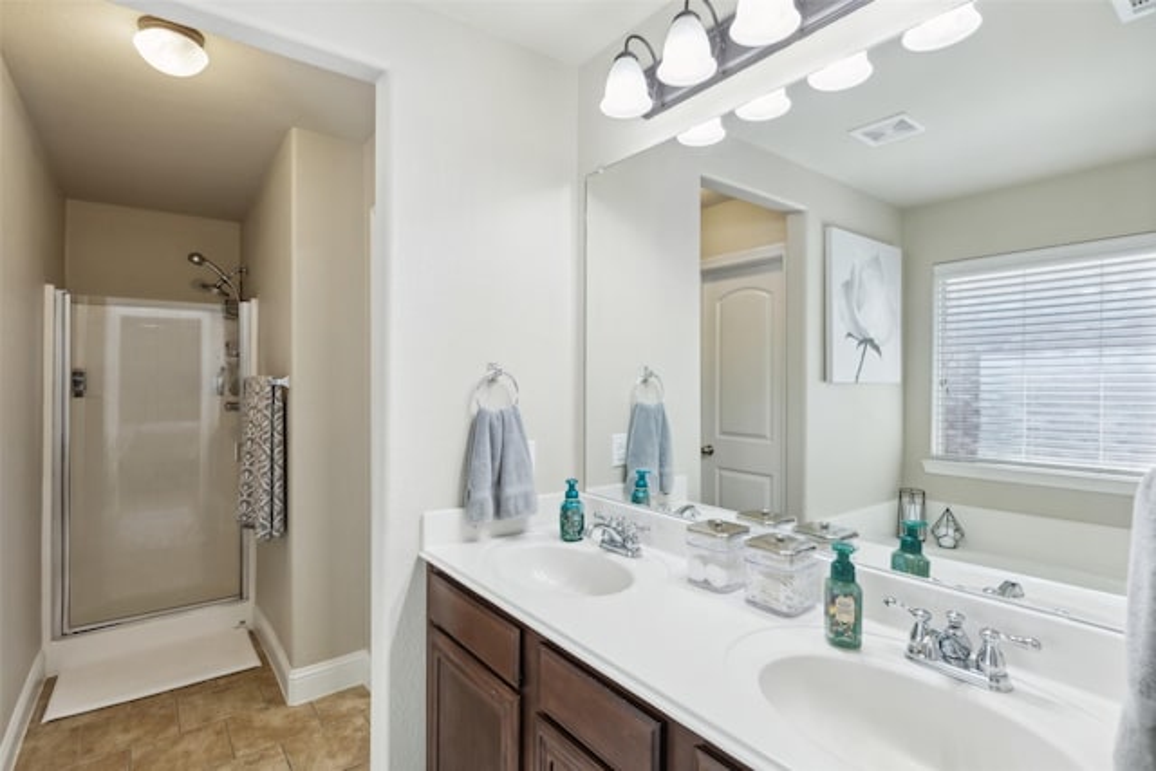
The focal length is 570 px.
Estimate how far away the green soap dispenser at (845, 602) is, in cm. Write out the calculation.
Endpoints: (842, 540), (842, 649)
True size ≈ 19.7 cm
Size in the image = 649 - 540 = 109 px
Depth = focal length · true size / size in the image = 570 · 19.7 / 109 = 103.0 cm
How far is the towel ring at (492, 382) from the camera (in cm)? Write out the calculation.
Endpoints: (472, 393), (519, 393)
True size ≈ 14.9 cm
Size in the image = 519 - 472 = 47 px
Depth = focal length · true size / size in the image = 570 · 14.9 / 47 = 180.7 cm
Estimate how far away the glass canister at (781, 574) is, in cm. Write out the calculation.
Endpoints: (783, 532), (783, 616)
True size ≈ 17.4 cm
Size in the image = 616 - 532 = 84 px
Depth = focal length · true size / size in the image = 570 · 17.4 / 84 = 118.1 cm
